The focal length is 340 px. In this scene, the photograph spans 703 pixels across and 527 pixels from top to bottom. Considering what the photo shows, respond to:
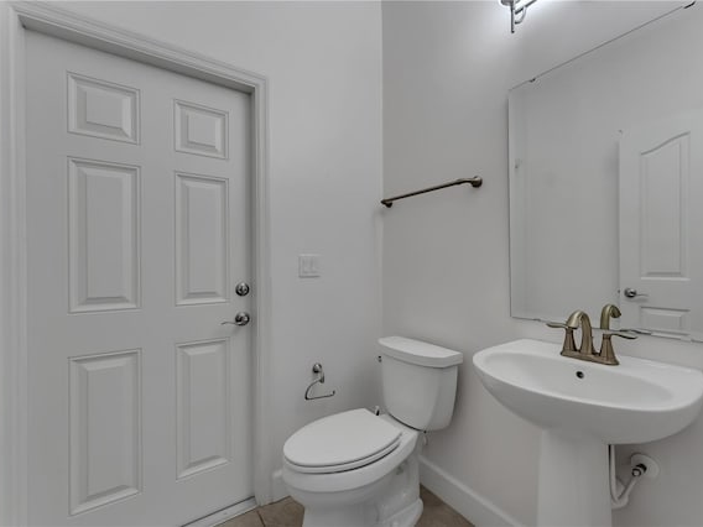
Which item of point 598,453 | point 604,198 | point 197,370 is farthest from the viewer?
point 197,370

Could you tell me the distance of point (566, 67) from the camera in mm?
1074

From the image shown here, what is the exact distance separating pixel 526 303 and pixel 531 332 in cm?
10

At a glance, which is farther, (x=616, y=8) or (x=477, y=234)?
(x=477, y=234)

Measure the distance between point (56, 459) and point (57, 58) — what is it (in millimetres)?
1352

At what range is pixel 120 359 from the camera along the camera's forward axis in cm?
129

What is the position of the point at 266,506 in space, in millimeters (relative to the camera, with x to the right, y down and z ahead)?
(-364, 1051, 1491)

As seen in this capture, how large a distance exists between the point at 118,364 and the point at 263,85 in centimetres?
126

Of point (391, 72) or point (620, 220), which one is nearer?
point (620, 220)

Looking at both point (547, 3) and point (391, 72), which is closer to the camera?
point (547, 3)

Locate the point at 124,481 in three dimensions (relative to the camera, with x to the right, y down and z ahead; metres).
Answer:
(-0.83, 0.80, 1.29)

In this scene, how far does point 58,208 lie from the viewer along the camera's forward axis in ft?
3.92

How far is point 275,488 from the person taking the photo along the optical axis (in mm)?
1518

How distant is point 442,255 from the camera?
1511 mm

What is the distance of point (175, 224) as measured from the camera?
139 centimetres

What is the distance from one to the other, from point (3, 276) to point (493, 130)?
1.69 metres

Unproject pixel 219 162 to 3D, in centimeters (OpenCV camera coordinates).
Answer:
(-56, -43, 149)

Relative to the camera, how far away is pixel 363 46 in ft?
5.96

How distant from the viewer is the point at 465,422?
141 centimetres

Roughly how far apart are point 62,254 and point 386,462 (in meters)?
1.31

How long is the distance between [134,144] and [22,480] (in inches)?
45.7

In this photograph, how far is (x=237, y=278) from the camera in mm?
1529

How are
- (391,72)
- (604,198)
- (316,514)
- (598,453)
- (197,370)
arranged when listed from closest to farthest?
(598,453) < (604,198) < (316,514) < (197,370) < (391,72)
